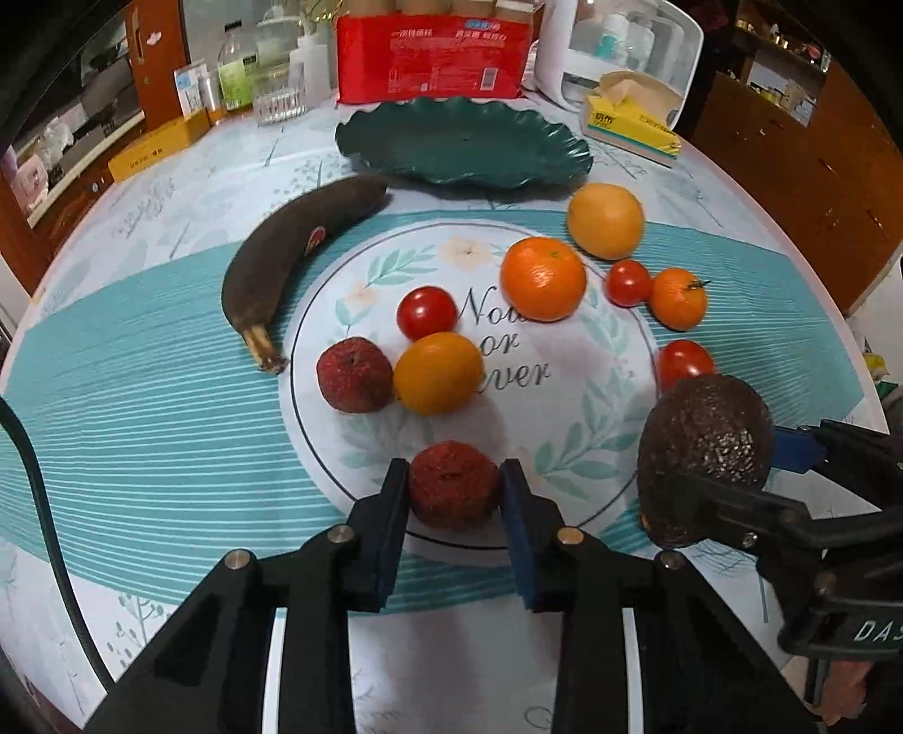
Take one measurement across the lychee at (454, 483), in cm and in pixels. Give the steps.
Physical size ≈ 2.9 cm
Edges: (454, 440), (454, 529)
Size in pixels = 529 - 440 = 89 px
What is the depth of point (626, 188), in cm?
27.7
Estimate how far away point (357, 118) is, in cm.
27.2
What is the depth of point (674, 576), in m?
0.06
